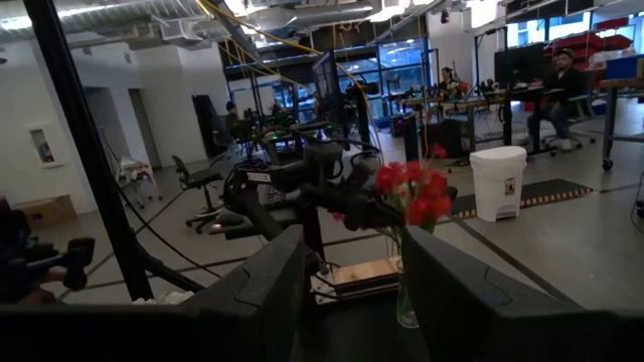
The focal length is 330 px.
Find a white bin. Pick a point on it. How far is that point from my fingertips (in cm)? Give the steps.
Where the fingertips would meet: pixel (357, 238), depth ~ 10.9 cm
White bin: pixel (500, 181), depth ~ 284.2 cm
Ahead = object depth - fingertip depth = 284.2 - 10.9 = 273.3 cm
Right of the fingertips ~ 152.6 cm
Down from the fingertips ~ -3.0 cm
Total distance = sqrt(ahead**2 + right**2 + down**2) = sqrt(273.3**2 + 152.6**2 + (-3.0)**2) = 313.0 cm
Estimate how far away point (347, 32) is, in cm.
590.6
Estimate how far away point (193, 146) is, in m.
6.035
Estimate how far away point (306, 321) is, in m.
0.773
